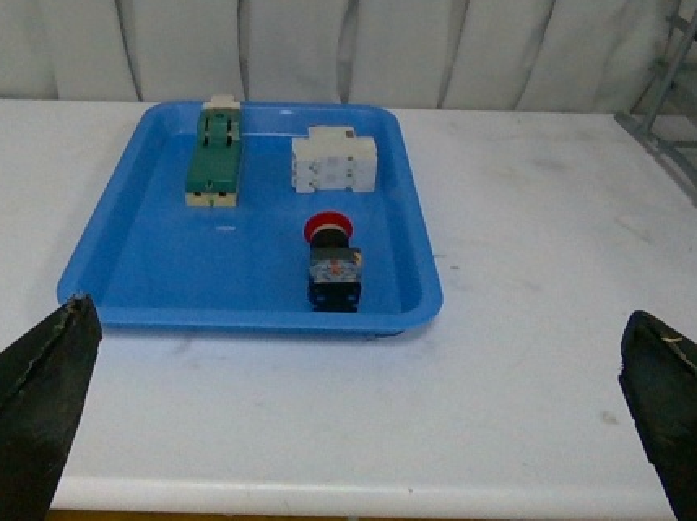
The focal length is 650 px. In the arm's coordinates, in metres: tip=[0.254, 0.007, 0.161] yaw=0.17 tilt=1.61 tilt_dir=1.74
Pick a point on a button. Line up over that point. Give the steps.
Button: pixel (332, 255)
Where the gripper would land: below the image
Error right in the image: about 0.026 m
Error up in the image: about 0.303 m
Image right, in the arm's axes = (cos(yaw), sin(yaw)) = (cos(0.17), sin(0.17)) = (0.986, 0.169)
Image up, in the arm's axes = (-sin(yaw), cos(yaw)) = (-0.169, 0.986)
Move = error right * image right + error up * image up = 0.026 * (0.986, 0.169) + 0.303 * (-0.169, 0.986) = (-0.026, 0.303) m
Target = tip + move = (0.254, 0.007) + (-0.026, 0.303) = (0.228, 0.310) m
Distance to move = sqrt((-0.026)^2 + 0.303^2) = 0.304 m
Lined up before the move (within 0.02 m)? 0.304 >= 0.02, so no
